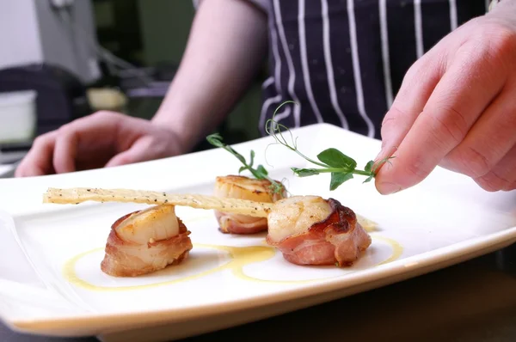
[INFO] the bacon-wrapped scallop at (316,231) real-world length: 4.3 cm
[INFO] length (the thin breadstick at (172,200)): 14.0 cm
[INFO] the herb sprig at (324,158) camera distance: 38.8 cm
